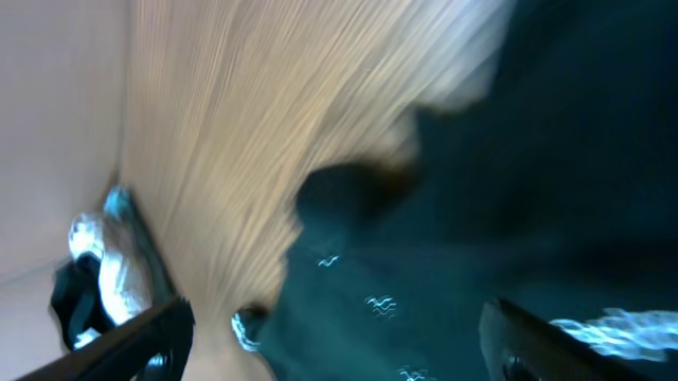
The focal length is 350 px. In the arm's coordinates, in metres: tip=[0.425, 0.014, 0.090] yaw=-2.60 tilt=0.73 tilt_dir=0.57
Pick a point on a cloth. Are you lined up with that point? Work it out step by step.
Cloth: pixel (531, 221)
Going straight down, the gripper lands at: (455, 214)
Offset right in the image ≈ 0.027 m
Offset up in the image ≈ 0.005 m (measured parallel to the ground, though from here the point appears below the landing spot)
Image right, in the arm's axes = (cos(yaw), sin(yaw)) = (cos(-2.60), sin(-2.60)) = (-0.857, -0.516)
Image up, in the arm's axes = (-sin(yaw), cos(yaw)) = (0.516, -0.857)
Move = offset right * image right + offset up * image up = 0.027 * (-0.857, -0.516) + 0.005 * (0.516, -0.857) = (-0.021, -0.018) m
Goal = tip + move = (0.425, 0.014) + (-0.021, -0.018) = (0.404, -0.004) m
Distance to move = sqrt((-0.021)^2 + (-0.018)^2) = 0.028 m
Lined up (within 0.02 m)? 0.028 >= 0.02, so no
